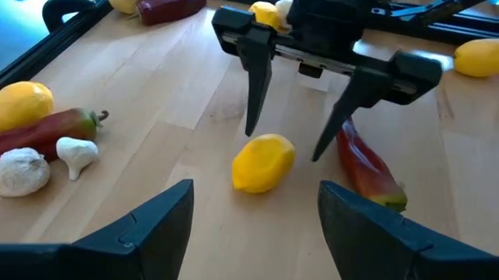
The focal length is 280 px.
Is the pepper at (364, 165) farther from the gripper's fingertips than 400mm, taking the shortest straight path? No.
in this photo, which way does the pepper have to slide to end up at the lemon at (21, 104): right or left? Left.
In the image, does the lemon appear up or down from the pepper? Up.
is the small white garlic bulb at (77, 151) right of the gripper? No.
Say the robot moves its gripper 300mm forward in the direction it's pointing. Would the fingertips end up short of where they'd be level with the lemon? No.
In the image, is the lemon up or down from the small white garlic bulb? Up.
